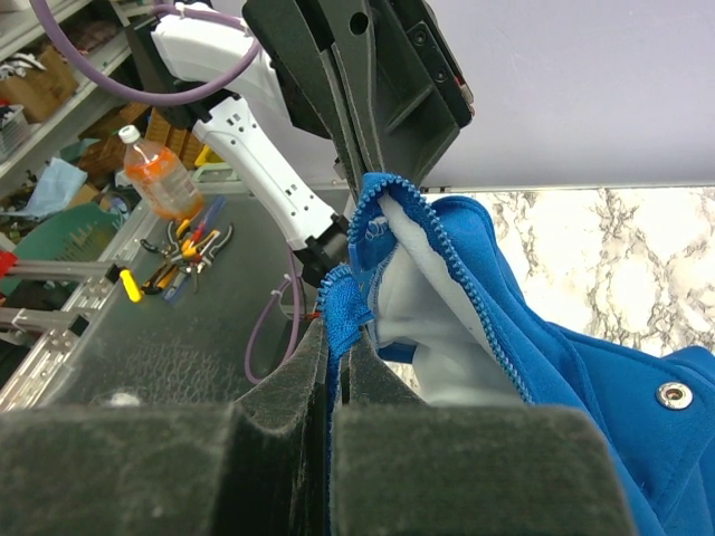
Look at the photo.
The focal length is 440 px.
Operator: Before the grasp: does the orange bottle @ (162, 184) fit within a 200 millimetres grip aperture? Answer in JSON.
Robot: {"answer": true}
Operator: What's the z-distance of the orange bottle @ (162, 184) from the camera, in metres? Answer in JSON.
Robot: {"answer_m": 0.818}
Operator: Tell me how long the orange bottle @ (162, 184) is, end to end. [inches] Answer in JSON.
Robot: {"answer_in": 8.0}
